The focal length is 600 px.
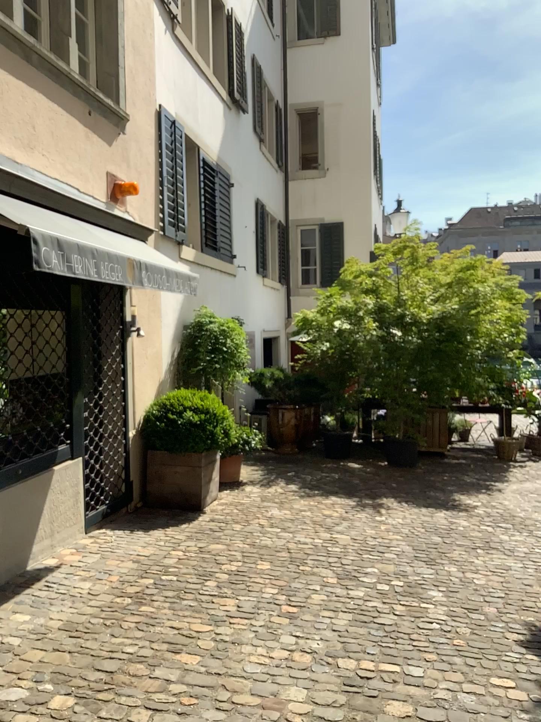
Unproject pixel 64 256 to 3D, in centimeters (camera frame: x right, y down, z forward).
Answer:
(-115, -57, 335)

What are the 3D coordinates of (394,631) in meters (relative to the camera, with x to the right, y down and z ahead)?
(0.67, 1.49, 3.31)

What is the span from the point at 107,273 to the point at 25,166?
917 mm

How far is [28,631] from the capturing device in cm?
320

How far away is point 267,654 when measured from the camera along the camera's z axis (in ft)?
9.82

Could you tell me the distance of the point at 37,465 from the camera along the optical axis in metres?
4.32

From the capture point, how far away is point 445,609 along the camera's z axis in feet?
12.0

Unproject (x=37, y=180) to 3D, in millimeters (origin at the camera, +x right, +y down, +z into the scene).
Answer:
(-1575, -1195, 4047)

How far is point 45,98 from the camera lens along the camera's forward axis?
4348 millimetres

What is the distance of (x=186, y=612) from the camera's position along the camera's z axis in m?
3.44

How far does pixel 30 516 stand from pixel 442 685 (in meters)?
2.85

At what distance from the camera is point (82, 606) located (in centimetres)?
351

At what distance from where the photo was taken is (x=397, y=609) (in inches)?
142

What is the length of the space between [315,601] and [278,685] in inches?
39.8

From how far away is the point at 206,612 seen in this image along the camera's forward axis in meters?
3.45
